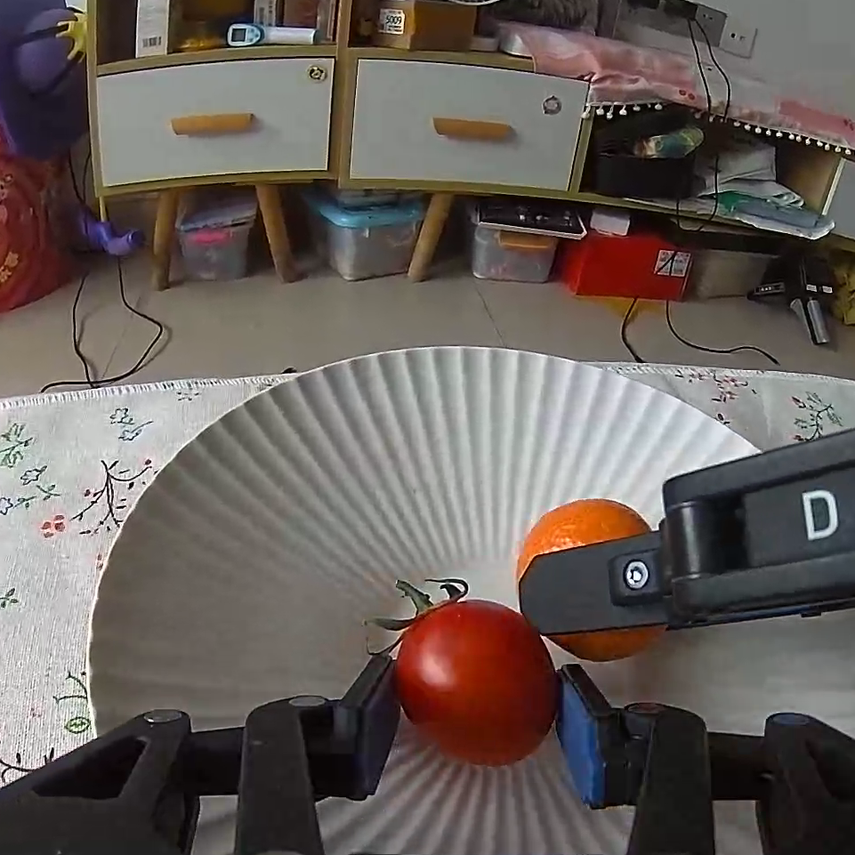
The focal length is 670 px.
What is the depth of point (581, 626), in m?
0.13
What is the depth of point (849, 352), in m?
1.18
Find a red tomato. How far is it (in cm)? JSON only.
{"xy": [473, 667], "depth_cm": 13.4}
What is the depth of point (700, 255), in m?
1.13
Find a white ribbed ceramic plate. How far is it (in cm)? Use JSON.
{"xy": [364, 474], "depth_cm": 20.4}
